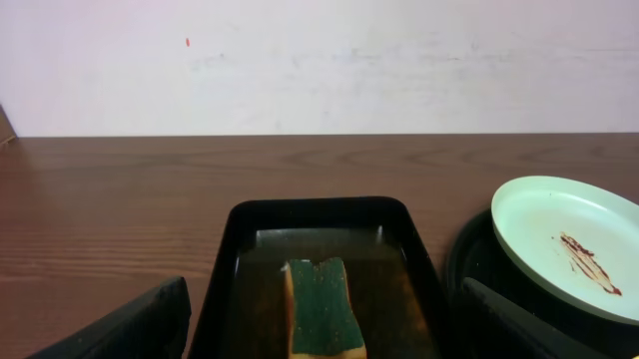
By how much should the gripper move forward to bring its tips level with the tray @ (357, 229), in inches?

9.3 inches or so.

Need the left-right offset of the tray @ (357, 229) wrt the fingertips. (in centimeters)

Something like 4.1 centimeters right.

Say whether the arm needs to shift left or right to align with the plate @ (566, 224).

That's right.

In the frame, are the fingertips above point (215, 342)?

Yes.

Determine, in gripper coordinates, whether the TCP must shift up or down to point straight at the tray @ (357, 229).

The gripper should go down.

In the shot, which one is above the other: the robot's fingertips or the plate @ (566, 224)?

The plate @ (566, 224) appears above the robot's fingertips in the shot.

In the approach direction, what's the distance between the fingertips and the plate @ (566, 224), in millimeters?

I'd say 221 millimeters.

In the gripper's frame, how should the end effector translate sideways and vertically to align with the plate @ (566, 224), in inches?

You'd move 10.4 inches right and 4.9 inches down.

